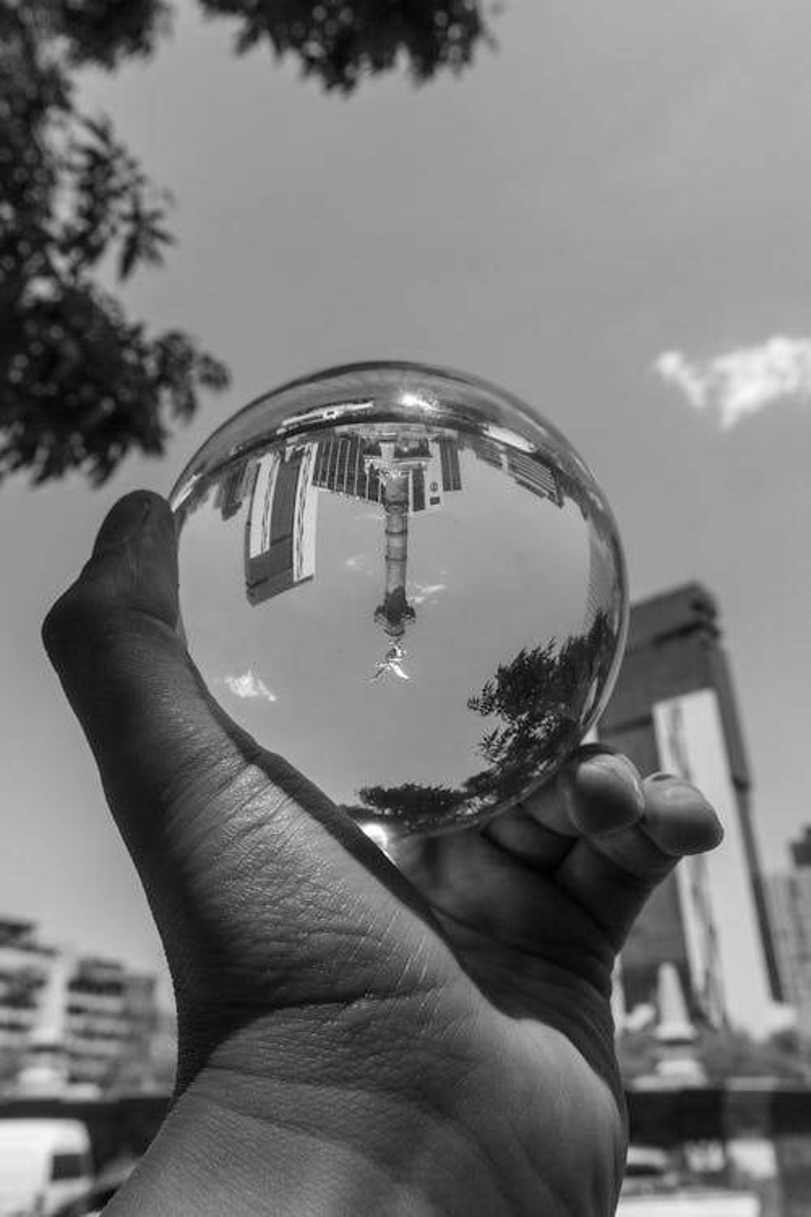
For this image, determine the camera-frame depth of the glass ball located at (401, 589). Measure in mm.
246 millimeters.

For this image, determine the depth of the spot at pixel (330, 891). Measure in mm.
235 millimeters.

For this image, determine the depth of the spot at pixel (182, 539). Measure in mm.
268 millimeters.

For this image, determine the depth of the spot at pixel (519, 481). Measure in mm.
256 millimeters.

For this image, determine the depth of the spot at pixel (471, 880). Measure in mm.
300 millimeters.

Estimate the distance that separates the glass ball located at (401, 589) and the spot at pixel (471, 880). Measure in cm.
8.6 centimeters.

